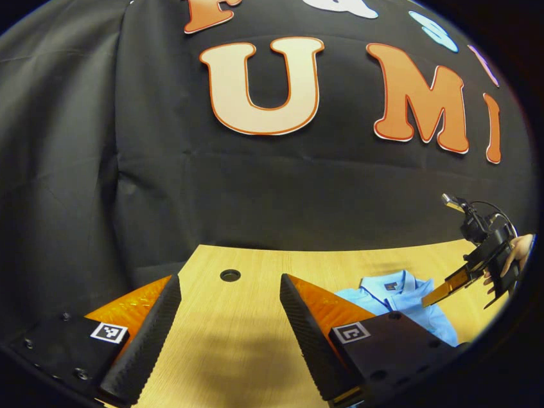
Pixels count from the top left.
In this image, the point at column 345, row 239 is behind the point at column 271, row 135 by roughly 11 centimetres.
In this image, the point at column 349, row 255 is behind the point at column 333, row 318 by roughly 52 centimetres.
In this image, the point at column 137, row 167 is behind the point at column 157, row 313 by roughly 39 centimetres.
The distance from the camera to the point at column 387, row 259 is 54 centimetres.
